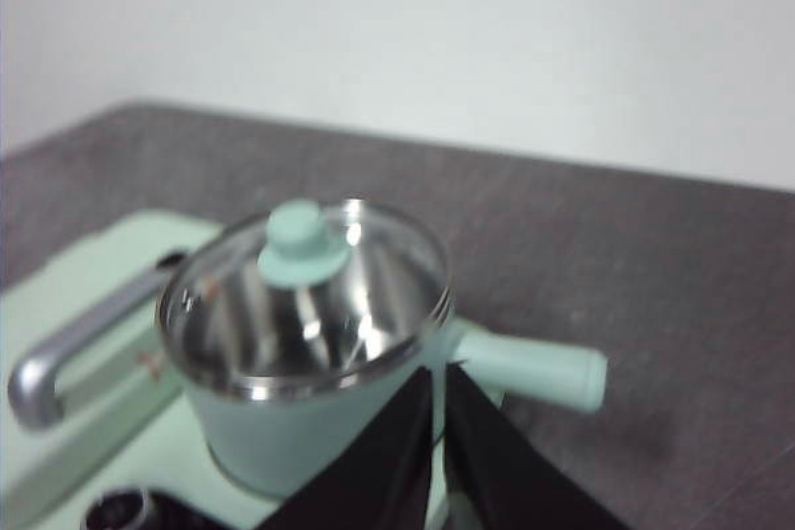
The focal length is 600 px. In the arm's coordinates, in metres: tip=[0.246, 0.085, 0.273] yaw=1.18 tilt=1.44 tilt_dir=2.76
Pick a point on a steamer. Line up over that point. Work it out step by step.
Steamer: pixel (298, 424)
Spot straight below the gripper: below the image
Offset right in the image ~ -0.075 m
Offset up in the image ~ 0.111 m
Image right, in the arm's axes = (cos(yaw), sin(yaw)) = (cos(1.18), sin(1.18)) = (0.381, 0.925)
Image up, in the arm's axes = (-sin(yaw), cos(yaw)) = (-0.925, 0.381)
Move = offset right * image right + offset up * image up = -0.075 * (0.381, 0.925) + 0.111 * (-0.925, 0.381) = (-0.131, -0.027) m
Goal = tip + move = (0.246, 0.085) + (-0.131, -0.027) = (0.115, 0.058) m
Length of the move = sqrt((-0.131)**2 + (-0.027)**2) = 0.134 m
Lined up before the move (within 0.02 m)? 0.134 >= 0.02, so no
